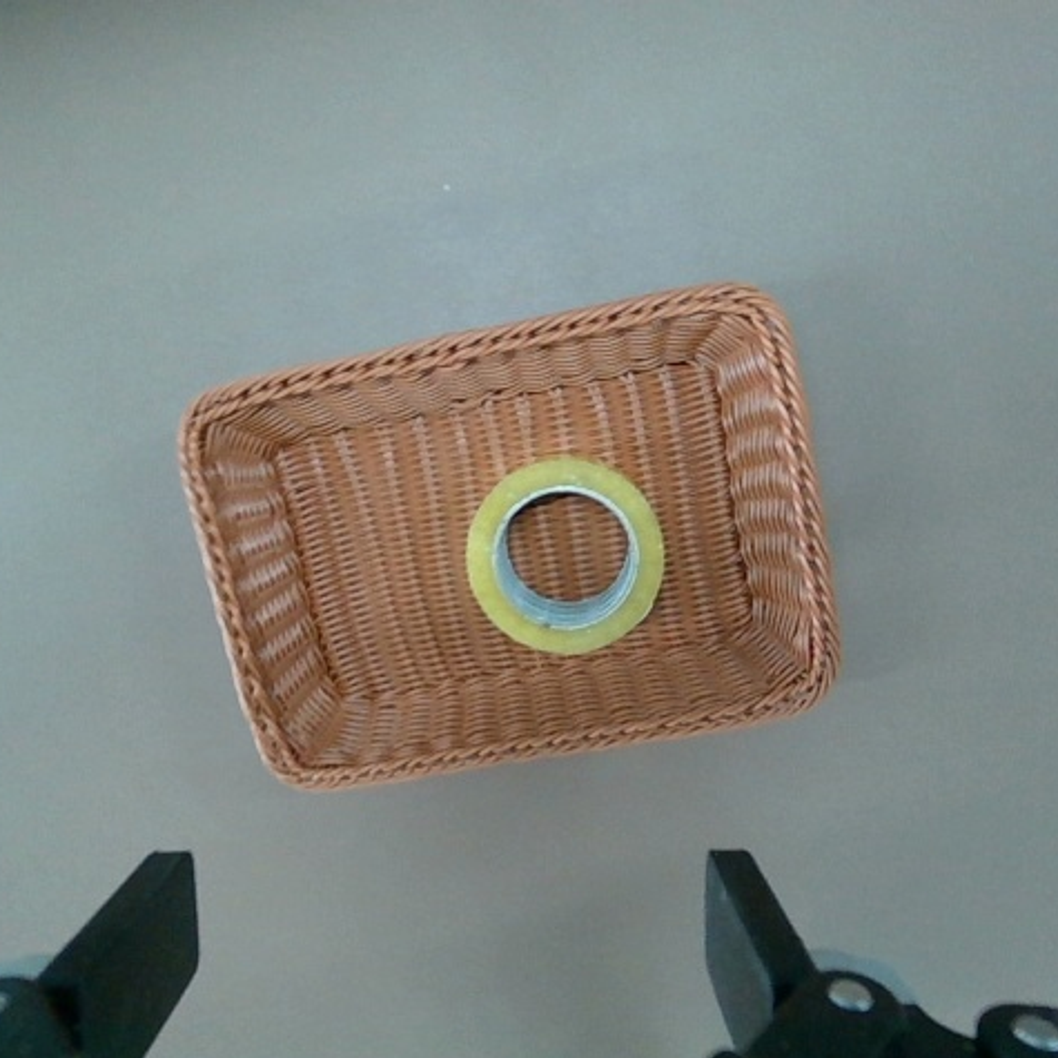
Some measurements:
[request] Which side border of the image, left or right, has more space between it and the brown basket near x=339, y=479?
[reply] right
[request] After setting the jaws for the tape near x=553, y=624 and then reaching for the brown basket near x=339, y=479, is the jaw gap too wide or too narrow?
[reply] too narrow
